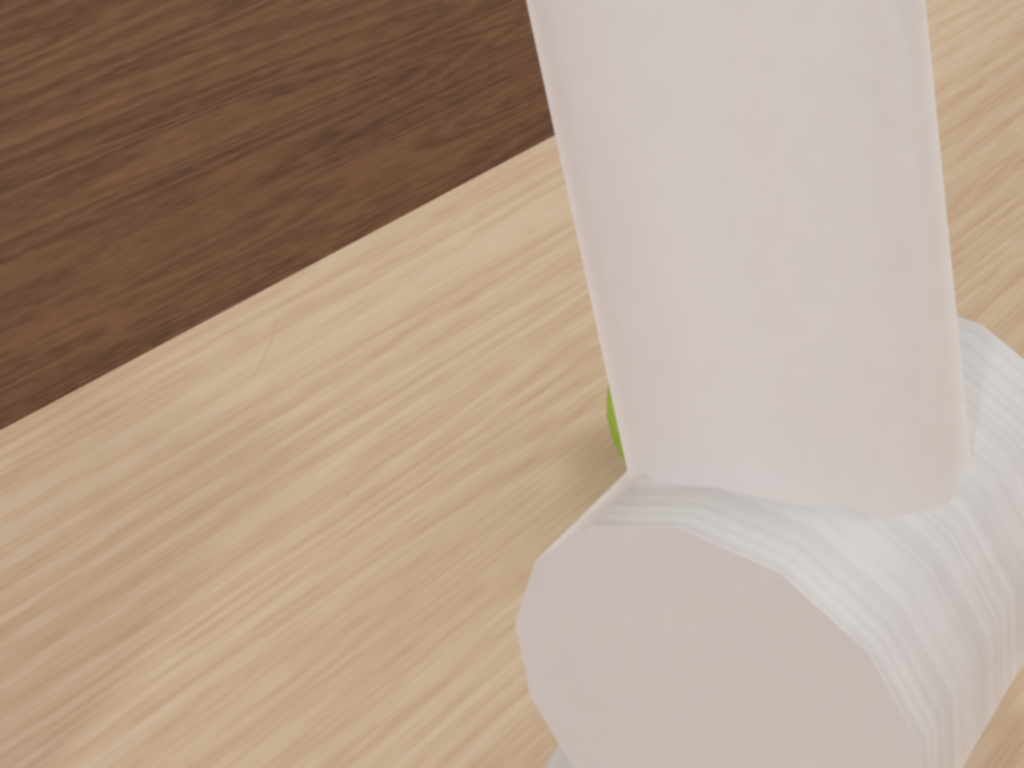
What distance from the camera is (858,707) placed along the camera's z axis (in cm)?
21.3

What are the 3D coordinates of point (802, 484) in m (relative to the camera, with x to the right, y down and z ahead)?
(0.042, 0.015, 0.220)

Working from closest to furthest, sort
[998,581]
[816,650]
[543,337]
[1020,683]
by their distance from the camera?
[816,650]
[998,581]
[1020,683]
[543,337]

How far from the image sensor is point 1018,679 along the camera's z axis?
38.0 centimetres

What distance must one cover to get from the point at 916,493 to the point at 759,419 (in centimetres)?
2.9

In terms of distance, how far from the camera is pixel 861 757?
21.8 centimetres

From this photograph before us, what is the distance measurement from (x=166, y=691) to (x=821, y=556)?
209 millimetres

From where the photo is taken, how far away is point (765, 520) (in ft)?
0.717

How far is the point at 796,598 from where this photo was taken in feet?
0.689

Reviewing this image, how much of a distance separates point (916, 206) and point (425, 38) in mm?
766

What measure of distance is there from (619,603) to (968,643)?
52mm

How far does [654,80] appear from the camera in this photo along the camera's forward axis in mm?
197

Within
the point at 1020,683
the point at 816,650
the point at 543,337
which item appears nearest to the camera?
the point at 816,650

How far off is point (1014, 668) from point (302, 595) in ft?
0.684

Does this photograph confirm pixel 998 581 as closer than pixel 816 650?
No

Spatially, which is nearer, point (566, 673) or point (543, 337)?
point (566, 673)

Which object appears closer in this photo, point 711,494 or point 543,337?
point 711,494

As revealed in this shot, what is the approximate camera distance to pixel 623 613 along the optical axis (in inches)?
9.17

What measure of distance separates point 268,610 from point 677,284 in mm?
216

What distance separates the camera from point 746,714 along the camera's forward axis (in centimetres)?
22.8

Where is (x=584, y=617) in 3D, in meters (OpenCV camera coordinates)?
(0.012, 0.037, 0.239)

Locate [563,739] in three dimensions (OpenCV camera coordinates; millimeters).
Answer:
(9, 61, 258)

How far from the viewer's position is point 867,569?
0.216 metres
